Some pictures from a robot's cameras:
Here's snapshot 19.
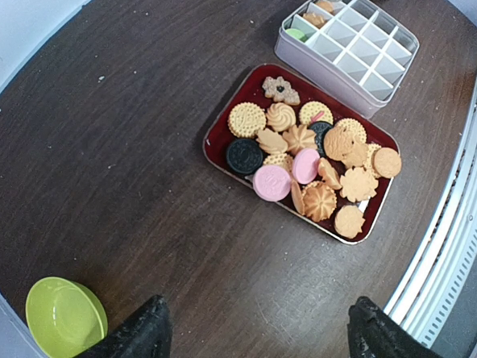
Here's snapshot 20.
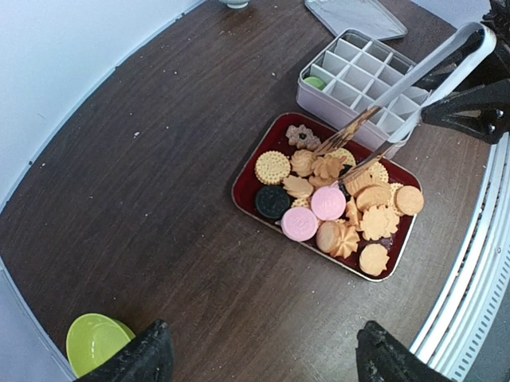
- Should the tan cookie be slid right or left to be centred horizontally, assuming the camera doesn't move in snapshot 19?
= left
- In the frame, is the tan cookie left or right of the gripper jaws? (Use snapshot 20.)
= right
